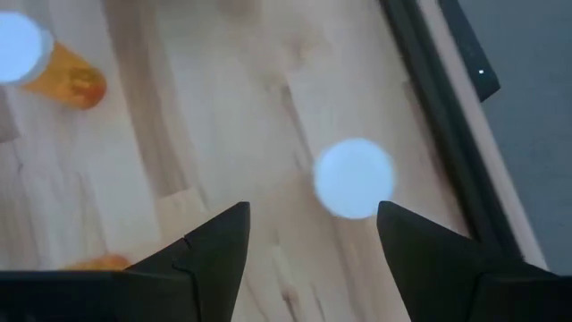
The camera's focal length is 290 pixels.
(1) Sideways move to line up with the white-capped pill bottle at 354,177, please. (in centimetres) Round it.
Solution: 3 cm to the right
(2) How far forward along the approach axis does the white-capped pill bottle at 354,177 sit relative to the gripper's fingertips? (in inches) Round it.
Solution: 2 in
